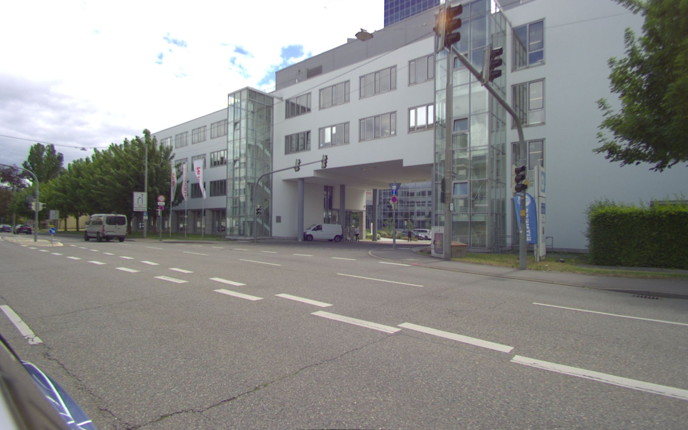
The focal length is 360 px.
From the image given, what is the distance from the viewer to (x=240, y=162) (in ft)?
115

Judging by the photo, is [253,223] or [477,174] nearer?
[477,174]

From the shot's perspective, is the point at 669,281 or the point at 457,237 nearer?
the point at 669,281

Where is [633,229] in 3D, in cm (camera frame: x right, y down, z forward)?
(1118, 59, 1357)

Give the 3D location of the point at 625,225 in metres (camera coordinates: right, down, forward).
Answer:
(10.98, 0.43, 13.71)

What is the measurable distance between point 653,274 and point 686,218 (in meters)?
5.27

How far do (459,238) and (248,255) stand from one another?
9.43m

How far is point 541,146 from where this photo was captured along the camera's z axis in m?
25.4

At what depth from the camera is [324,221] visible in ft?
125

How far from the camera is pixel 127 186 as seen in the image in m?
38.9

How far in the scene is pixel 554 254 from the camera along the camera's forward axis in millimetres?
15688

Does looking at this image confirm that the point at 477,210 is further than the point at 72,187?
No

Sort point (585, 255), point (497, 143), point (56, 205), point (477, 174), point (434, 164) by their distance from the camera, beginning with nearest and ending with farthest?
point (585, 255)
point (497, 143)
point (477, 174)
point (434, 164)
point (56, 205)

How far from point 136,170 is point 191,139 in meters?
11.3

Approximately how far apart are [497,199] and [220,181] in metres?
37.3

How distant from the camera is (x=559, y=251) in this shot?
17738mm

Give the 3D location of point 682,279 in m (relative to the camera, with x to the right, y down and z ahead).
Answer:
(8.31, 1.55, 8.66)

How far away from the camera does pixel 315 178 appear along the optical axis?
38.8 m

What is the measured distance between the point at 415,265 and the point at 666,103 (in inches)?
343

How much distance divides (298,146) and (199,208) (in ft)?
59.5

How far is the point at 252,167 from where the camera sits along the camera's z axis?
126ft

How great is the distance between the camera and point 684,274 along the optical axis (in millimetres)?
9341

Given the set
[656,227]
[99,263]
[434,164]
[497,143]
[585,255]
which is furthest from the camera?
[434,164]
